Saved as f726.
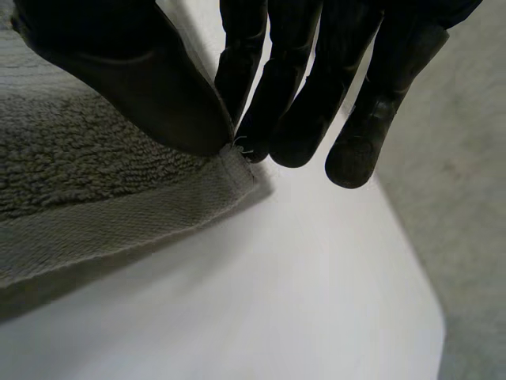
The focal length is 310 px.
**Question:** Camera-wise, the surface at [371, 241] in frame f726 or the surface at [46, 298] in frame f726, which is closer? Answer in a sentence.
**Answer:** The closer one is the surface at [46, 298] in frame f726.

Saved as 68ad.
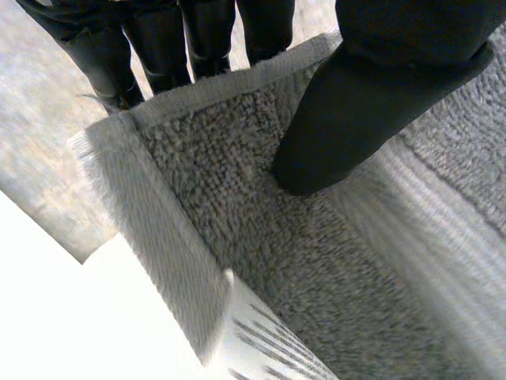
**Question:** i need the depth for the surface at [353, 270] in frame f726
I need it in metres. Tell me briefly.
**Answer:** Roughly 0.354 m.

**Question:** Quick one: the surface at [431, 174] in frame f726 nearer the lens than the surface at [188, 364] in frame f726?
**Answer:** Nope

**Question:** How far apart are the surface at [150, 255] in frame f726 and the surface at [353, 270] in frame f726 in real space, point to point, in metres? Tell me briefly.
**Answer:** Estimated: 0.248 m.

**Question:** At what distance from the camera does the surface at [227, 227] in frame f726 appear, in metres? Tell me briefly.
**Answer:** Somewhere near 0.242 m.

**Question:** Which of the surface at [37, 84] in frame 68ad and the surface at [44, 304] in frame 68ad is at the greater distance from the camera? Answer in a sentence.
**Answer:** I'd go with the surface at [37, 84] in frame 68ad.

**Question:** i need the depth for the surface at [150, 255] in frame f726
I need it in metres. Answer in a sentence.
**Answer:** I'd estimate 0.190 m.

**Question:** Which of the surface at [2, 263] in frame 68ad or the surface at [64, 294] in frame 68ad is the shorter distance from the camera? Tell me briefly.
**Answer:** the surface at [2, 263] in frame 68ad

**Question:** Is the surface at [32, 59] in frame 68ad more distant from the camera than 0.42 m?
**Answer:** Yep

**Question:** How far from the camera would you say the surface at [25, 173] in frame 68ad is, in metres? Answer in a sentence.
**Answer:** I'd say 0.585 m.

